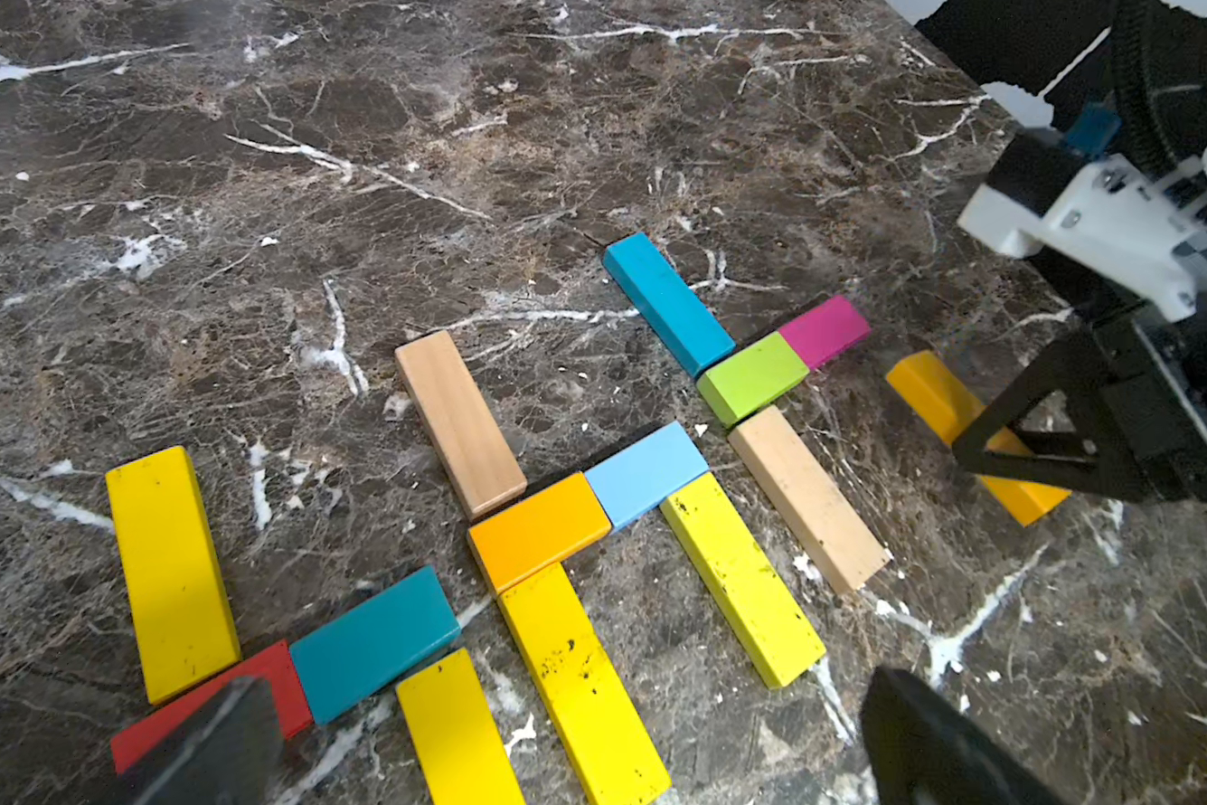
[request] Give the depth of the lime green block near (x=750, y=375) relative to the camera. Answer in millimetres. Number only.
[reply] 340
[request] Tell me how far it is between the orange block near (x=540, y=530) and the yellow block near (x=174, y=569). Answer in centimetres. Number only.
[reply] 14.6
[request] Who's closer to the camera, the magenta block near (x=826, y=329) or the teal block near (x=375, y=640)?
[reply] teal block
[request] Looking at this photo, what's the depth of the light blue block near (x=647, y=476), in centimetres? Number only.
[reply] 29.9
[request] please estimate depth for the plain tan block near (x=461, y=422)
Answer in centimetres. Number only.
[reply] 29.4
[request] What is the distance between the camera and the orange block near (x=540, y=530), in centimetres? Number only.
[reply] 27.3
